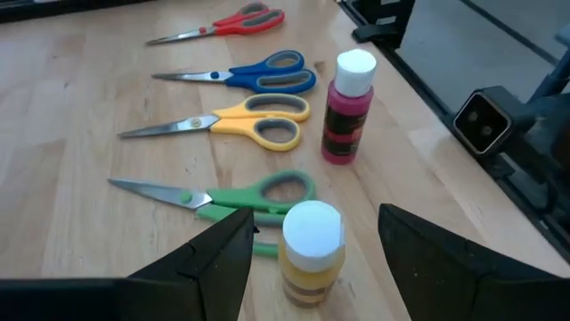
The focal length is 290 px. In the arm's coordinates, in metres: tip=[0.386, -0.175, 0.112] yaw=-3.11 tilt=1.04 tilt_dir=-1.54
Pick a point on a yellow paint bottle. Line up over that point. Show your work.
Yellow paint bottle: at (310, 254)
Spot straight below the gripper: (310, 238)
Error right in the image: about 0.000 m
Error up in the image: about -0.007 m
Image right, in the arm's axes = (cos(yaw), sin(yaw)) = (cos(-3.11), sin(-3.11)) = (-1.000, -0.032)
Image up, in the arm's axes = (-sin(yaw), cos(yaw)) = (0.032, -1.000)
Move = error right * image right + error up * image up = 0.000 * (-1.000, -0.032) + (-0.007) * (0.032, -1.000) = (0.000, 0.007) m
New position = tip + move = (0.386, -0.175) + (0.000, 0.007) = (0.386, -0.168) m
Length of the move = sqrt(0.000^2 + 0.007^2) = 0.007 m
Already lined up (within 0.02 m)? 0.007 < 0.02, so yes
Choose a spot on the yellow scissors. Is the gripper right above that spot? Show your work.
Yellow scissors: at (231, 125)
Spot straight below the gripper: (310, 238)
Error right in the image: about -0.065 m
Error up in the image: about 0.156 m
Image right, in the arm's axes = (cos(yaw), sin(yaw)) = (cos(-3.11), sin(-3.11)) = (-1.000, -0.032)
Image up, in the arm's axes = (-sin(yaw), cos(yaw)) = (0.032, -1.000)
Move = error right * image right + error up * image up = -0.065 * (-1.000, -0.032) + 0.156 * (0.032, -1.000) = (0.070, -0.154) m
New position = tip + move = (0.386, -0.175) + (0.070, -0.154) = (0.456, -0.329) m
Length of the move = sqrt(0.070^2 + (-0.154)^2) = 0.169 m
Lined up (within 0.02 m)? 0.169 >= 0.02, so no
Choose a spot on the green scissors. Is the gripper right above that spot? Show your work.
Green scissors: at (223, 200)
Spot straight below the gripper: (310, 238)
Error right in the image: about -0.063 m
Error up in the image: about 0.073 m
Image right, in the arm's axes = (cos(yaw), sin(yaw)) = (cos(-3.11), sin(-3.11)) = (-1.000, -0.032)
Image up, in the arm's axes = (-sin(yaw), cos(yaw)) = (0.032, -1.000)
Move = error right * image right + error up * image up = -0.063 * (-1.000, -0.032) + 0.073 * (0.032, -1.000) = (0.065, -0.071) m
New position = tip + move = (0.386, -0.175) + (0.065, -0.071) = (0.451, -0.246) m
Length of the move = sqrt(0.065^2 + (-0.071)^2) = 0.096 m
Lined up (within 0.02 m)? 0.096 >= 0.02, so no
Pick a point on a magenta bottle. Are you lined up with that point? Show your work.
Magenta bottle: at (346, 106)
Spot straight below the gripper: (310, 238)
Error right in the image: about 0.032 m
Error up in the image: about 0.109 m
Image right, in the arm's axes = (cos(yaw), sin(yaw)) = (cos(-3.11), sin(-3.11)) = (-1.000, -0.032)
Image up, in the arm's axes = (-sin(yaw), cos(yaw)) = (0.032, -1.000)
Move = error right * image right + error up * image up = 0.032 * (-1.000, -0.032) + 0.109 * (0.032, -1.000) = (-0.029, -0.110) m
New position = tip + move = (0.386, -0.175) + (-0.029, -0.110) = (0.357, -0.285) m
Length of the move = sqrt((-0.029)^2 + (-0.110)^2) = 0.114 m
Lined up (within 0.02 m)? 0.114 >= 0.02, so no
